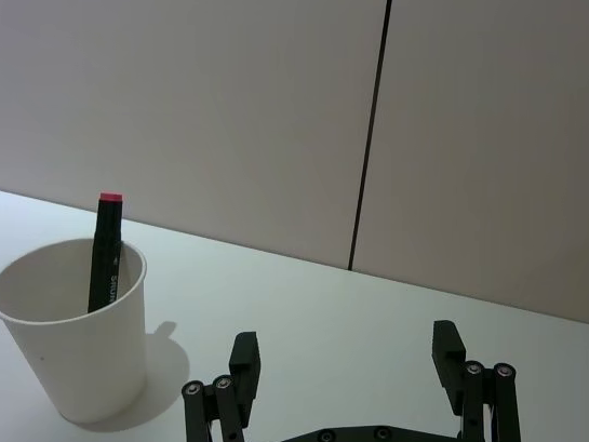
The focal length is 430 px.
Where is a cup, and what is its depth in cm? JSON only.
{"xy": [72, 344], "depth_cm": 25.4}
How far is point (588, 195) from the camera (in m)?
0.391
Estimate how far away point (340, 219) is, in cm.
47.4
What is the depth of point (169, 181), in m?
0.505
